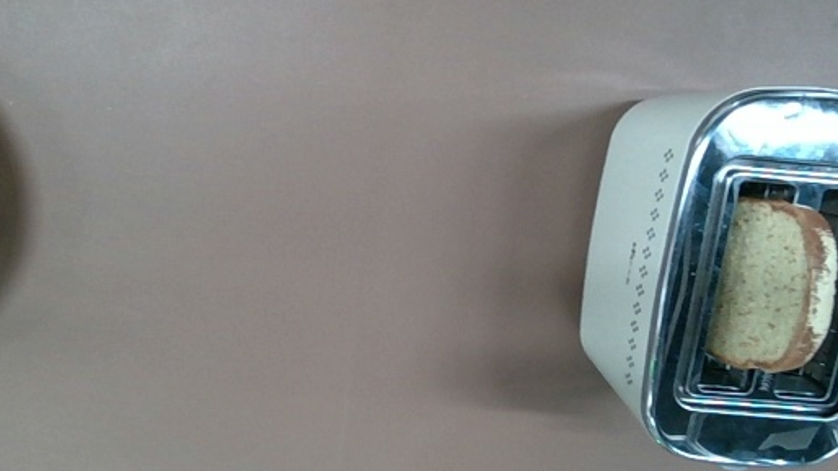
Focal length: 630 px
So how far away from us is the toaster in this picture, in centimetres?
42.3 cm

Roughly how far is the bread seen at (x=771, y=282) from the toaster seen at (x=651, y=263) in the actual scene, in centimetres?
7.2 cm

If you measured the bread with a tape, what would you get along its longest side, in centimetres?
10.5 cm

